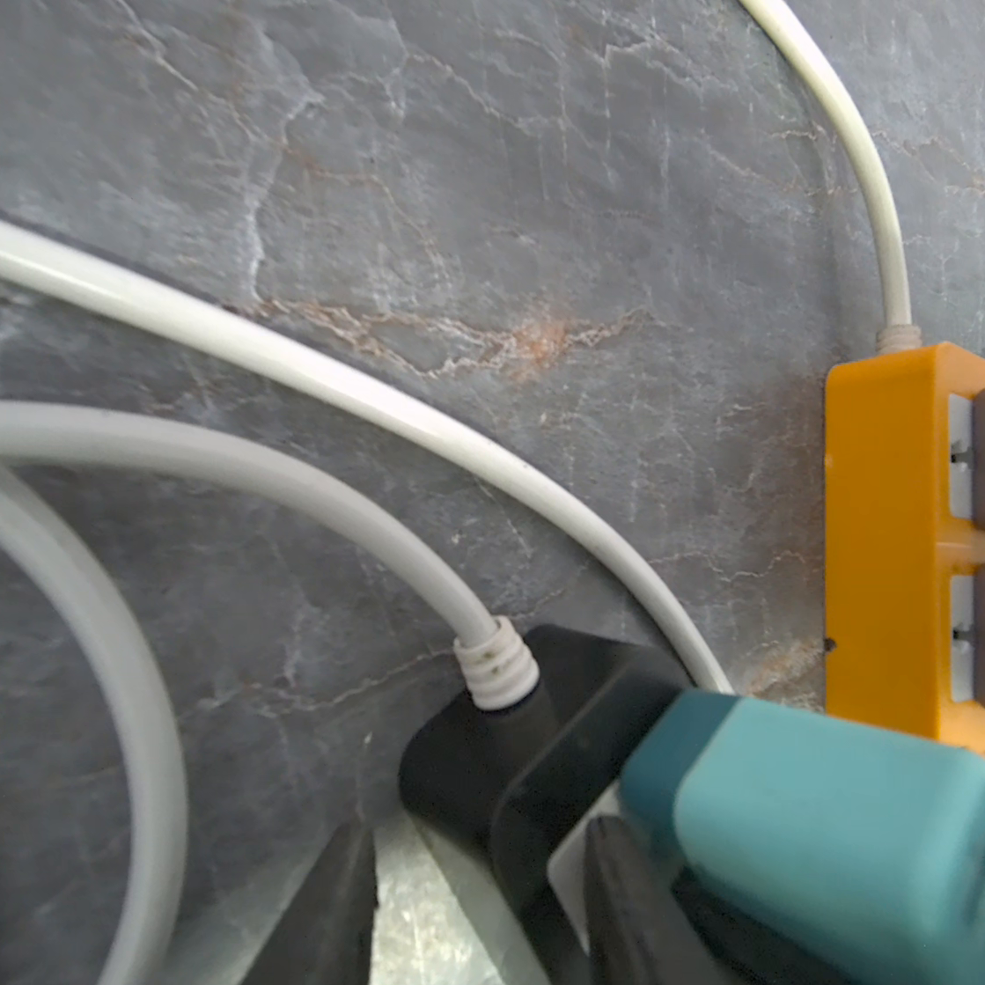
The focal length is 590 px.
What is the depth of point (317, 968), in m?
0.07
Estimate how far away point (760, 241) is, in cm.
18.0
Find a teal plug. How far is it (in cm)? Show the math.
Pixel: (847, 826)
Edges: (806, 948), (935, 743)
Size in pixels = sqrt((935 - 806)^2 + (948 - 743)^2) = 242 px
True size: about 2.9 cm
Distance from the camera = focal length * true size / size in pixels = 590 * 2.9 / 242 = 7.1 cm
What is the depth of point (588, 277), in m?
0.14
